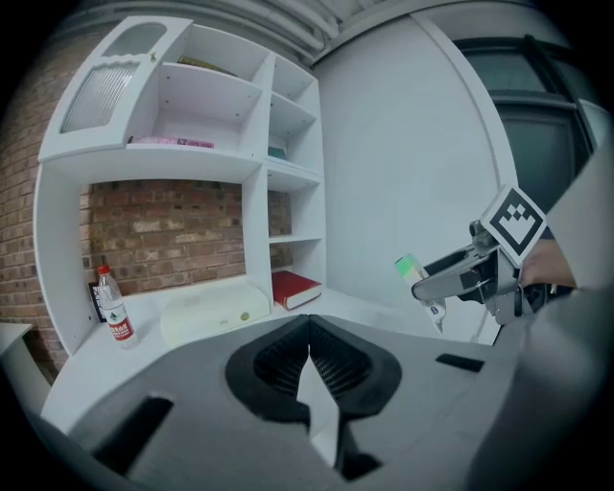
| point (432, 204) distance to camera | 54 cm |
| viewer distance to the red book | 57 cm |
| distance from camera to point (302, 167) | 54 cm |
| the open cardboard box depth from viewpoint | not in frame |
